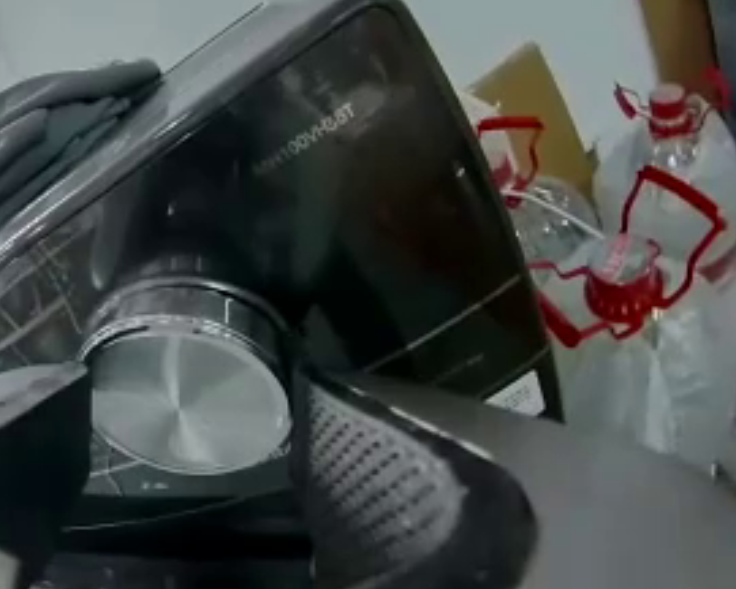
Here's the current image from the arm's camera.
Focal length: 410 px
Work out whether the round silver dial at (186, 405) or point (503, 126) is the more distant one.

Point (503, 126).

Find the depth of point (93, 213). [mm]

89 mm.

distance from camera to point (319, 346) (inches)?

5.5 in.

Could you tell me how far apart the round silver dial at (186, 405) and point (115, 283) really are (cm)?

4.1 cm.

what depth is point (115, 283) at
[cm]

10.5 cm.

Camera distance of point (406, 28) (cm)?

8.6 cm.

